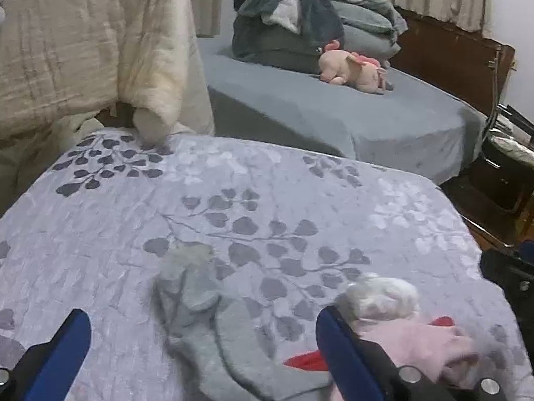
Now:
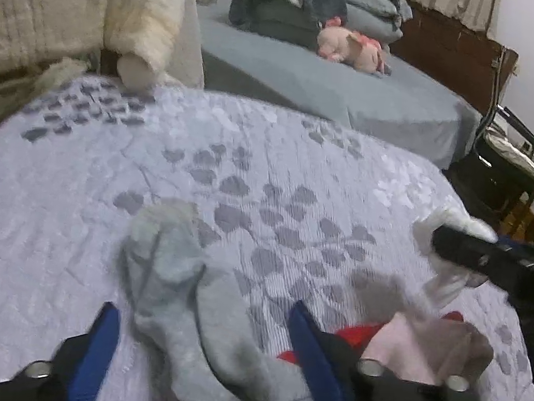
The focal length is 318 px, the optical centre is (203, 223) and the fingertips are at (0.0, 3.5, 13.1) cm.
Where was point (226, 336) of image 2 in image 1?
[239, 348]
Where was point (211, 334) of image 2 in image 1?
[227, 347]
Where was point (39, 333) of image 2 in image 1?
[92, 356]
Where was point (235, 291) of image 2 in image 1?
[244, 314]
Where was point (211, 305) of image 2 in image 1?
[226, 325]
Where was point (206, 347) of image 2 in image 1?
[224, 357]
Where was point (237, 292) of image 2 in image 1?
[247, 315]
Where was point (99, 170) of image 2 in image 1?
[128, 220]
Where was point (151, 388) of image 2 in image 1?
[184, 391]
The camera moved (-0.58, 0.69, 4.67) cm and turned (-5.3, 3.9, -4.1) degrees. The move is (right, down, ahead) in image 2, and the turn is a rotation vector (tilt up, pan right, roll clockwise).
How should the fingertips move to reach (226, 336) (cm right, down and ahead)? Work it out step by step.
In image 1: (239, 348)
Lens distortion: too large to triangulate
Estimated depth: about 13.0 cm
Right of the camera: about 1.0 cm
Down from the camera: about 4.8 cm
Offset = (right, down, depth) - fingertips = (1.0, 4.8, 13.0) - (0.0, 3.5, 13.1) = (1.0, 1.3, -0.1) cm
Would closing now pinch that exact spot? maybe
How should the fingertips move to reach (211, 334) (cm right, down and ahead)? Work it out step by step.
In image 1: (227, 347)
Lens distortion: too large to triangulate
Estimated depth: about 12.9 cm
Right of the camera: about 0.3 cm
Down from the camera: about 4.7 cm
Offset = (right, down, depth) - fingertips = (0.3, 4.7, 12.9) - (0.0, 3.5, 13.1) = (0.3, 1.2, -0.2) cm
Would closing now pinch that exact spot? maybe
